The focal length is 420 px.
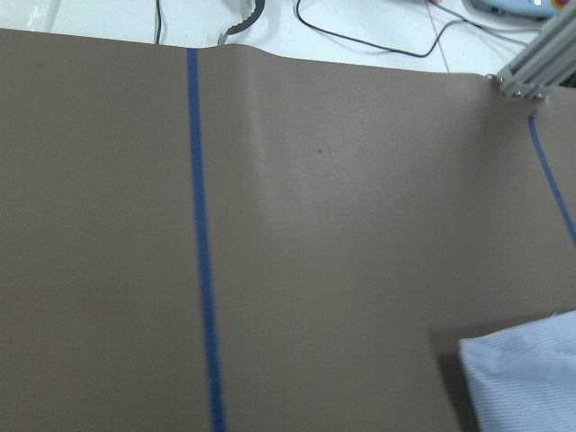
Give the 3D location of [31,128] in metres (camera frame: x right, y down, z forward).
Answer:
(-0.218, -0.077, 0.354)

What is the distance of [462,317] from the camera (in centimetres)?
38.0

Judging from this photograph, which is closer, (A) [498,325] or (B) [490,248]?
(A) [498,325]

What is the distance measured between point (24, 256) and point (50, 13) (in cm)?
36.7

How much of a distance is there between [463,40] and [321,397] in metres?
0.645

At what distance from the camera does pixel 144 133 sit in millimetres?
378

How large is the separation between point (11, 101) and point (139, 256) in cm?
18.0

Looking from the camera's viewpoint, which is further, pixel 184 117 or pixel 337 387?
pixel 184 117

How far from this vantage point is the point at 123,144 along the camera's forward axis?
369mm

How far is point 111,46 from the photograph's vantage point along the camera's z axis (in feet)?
1.334

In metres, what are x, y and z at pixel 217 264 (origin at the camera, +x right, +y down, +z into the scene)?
(-0.059, 0.038, 0.346)

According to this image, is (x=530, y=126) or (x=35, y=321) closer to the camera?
(x=35, y=321)

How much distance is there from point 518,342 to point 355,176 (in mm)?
214

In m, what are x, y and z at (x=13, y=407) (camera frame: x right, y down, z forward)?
(-0.183, 0.126, 0.276)

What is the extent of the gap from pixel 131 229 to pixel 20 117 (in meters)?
0.140

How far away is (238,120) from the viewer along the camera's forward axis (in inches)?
16.09

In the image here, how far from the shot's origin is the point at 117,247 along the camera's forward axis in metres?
0.333

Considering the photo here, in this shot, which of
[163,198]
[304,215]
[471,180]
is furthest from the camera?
[471,180]

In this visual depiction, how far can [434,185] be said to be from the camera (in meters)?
0.435

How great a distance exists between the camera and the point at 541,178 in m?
0.476

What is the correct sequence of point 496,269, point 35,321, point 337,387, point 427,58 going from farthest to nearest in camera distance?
point 427,58, point 496,269, point 337,387, point 35,321

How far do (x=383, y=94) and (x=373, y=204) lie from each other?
0.469 feet

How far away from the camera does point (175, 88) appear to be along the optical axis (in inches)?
15.94
